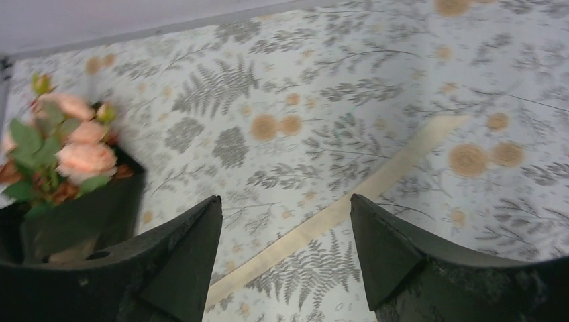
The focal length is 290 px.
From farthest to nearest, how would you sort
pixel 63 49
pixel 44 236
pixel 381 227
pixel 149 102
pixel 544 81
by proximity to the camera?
pixel 63 49, pixel 149 102, pixel 44 236, pixel 544 81, pixel 381 227

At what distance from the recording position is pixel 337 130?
1.268 feet

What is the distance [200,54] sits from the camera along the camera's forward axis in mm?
474

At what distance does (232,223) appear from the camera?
415 mm

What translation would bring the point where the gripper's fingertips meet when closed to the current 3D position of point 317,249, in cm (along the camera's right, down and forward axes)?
(3.9, 9.1, 22.5)

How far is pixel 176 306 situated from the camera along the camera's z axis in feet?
0.289

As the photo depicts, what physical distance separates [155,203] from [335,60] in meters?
0.351

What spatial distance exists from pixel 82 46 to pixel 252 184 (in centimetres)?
46.7

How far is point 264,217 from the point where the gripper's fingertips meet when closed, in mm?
260

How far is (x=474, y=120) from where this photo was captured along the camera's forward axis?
337mm

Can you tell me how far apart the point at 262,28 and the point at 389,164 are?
0.918ft

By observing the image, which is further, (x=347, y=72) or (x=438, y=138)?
(x=347, y=72)

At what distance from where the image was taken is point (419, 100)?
36.0cm

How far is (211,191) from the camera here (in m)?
0.433

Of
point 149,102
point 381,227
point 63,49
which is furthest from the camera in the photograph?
point 63,49

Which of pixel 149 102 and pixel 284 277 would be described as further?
pixel 149 102

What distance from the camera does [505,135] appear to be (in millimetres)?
326

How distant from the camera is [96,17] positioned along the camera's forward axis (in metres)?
0.492

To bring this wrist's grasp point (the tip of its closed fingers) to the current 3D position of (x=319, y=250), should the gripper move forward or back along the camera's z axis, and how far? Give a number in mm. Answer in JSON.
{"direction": "forward", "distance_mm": 224}

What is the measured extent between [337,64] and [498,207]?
0.261 metres

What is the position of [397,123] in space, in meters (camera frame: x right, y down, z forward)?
(0.139, -0.052, 0.364)

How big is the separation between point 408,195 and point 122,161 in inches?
17.24

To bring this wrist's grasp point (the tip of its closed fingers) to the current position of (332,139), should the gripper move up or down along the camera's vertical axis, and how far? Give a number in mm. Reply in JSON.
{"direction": "up", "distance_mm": 51}

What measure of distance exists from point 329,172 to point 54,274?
1.150 ft

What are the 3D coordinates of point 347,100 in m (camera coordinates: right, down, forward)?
(0.081, -0.086, 0.388)

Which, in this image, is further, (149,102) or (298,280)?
(149,102)

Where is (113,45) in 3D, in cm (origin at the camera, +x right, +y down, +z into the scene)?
(-32.7, -22.4, 54.0)
